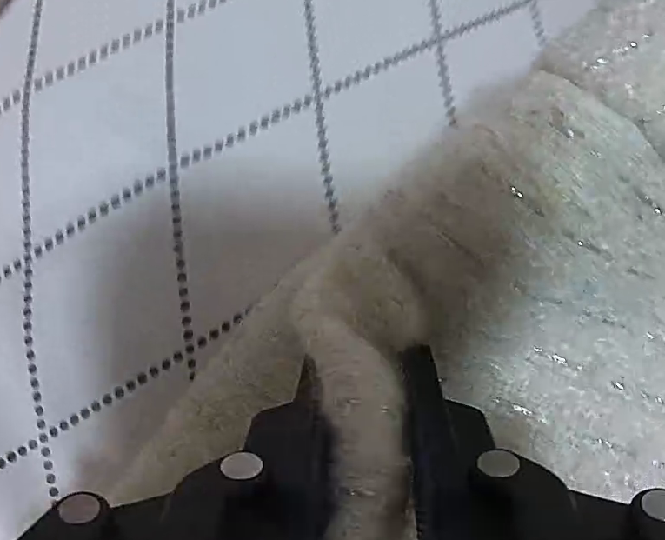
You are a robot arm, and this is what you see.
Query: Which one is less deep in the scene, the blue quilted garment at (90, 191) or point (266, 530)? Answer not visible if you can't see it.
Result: not visible
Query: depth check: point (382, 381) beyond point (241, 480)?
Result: yes
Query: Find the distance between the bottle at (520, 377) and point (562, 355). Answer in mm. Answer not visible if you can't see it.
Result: not visible
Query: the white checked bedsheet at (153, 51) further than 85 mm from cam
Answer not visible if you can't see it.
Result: yes
